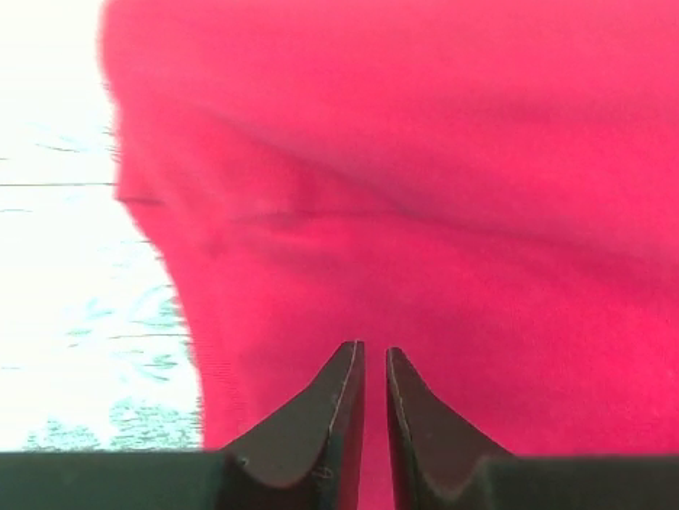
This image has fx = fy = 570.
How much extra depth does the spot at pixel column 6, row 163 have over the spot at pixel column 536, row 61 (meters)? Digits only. 0.068
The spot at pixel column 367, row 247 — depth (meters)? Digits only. 0.166
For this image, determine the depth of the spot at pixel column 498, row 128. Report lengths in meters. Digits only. 0.150
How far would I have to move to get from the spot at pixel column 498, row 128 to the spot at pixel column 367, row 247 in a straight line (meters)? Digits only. 0.049
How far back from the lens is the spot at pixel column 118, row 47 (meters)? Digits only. 0.173
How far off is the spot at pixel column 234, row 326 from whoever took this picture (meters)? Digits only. 0.189
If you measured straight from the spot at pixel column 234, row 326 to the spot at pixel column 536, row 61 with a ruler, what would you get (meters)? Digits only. 0.120
